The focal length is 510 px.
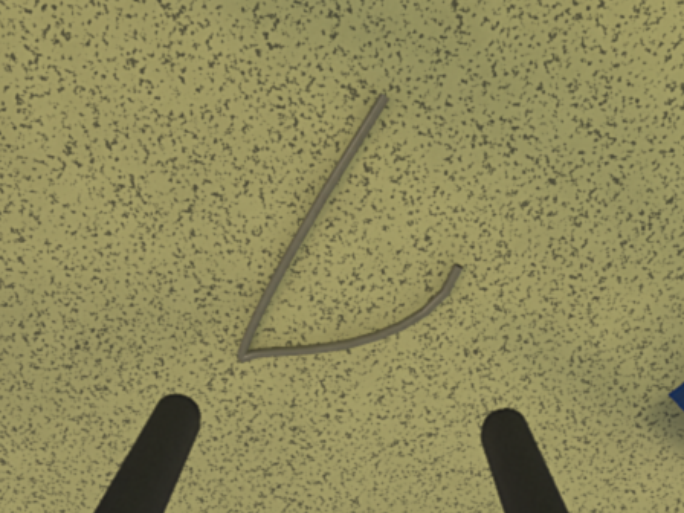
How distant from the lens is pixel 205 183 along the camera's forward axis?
0.28 meters

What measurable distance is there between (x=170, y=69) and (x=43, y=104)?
0.228 ft

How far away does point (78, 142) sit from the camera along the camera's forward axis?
27.5cm

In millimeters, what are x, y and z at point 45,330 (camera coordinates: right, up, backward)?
(-180, -45, -317)

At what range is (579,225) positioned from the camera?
0.957ft

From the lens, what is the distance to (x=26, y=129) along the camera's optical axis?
0.27m

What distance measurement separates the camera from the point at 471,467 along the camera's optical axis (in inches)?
14.11

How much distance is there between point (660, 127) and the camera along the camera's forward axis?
0.889ft

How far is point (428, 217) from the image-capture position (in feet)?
0.95

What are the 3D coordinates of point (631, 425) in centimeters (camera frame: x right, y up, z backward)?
(19.5, -11.3, -34.5)

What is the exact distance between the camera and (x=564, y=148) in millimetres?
275

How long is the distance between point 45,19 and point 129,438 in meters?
0.26

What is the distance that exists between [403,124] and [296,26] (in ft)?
0.24

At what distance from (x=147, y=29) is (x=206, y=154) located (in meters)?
0.07

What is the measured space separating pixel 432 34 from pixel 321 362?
20.1 centimetres

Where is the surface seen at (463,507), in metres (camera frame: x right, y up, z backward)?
(0.087, -0.180, -0.372)

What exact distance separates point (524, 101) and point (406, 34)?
0.233 feet

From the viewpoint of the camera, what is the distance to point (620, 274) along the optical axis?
0.995 ft
